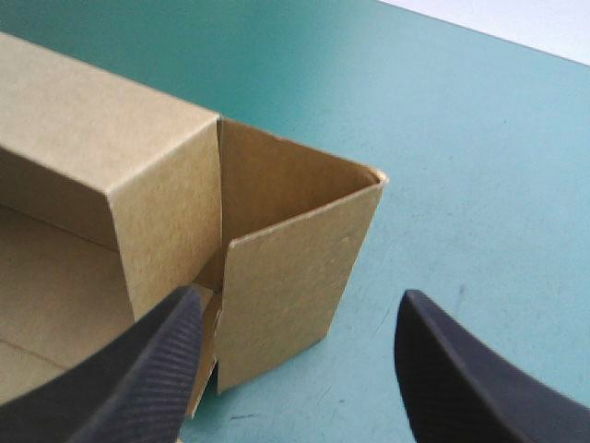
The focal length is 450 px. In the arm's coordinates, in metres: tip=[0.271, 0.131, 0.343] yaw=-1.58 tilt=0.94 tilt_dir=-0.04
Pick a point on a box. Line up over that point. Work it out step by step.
Box: at (138, 194)
Going straight down, the gripper lands at: (276, 434)
Gap right in the image ≈ -0.076 m
Gap up in the image ≈ 0.086 m
Image right, in the arm's axes = (cos(yaw), sin(yaw)) = (cos(-1.58), sin(-1.58)) = (-0.009, -1.000)
Image up, in the arm's axes = (-sin(yaw), cos(yaw)) = (1.000, -0.009)
Move = gap right × image right + gap up × image up = -0.076 × (-0.009, -1.000) + 0.086 × (1.000, -0.009) = (0.087, 0.075) m
Target = tip + move = (0.271, 0.131) + (0.087, 0.075) = (0.358, 0.206) m
Distance to move = √(0.087² + 0.075²) = 0.115 m
Lined up already (within 0.02 m)? 0.115 ≥ 0.02, so no
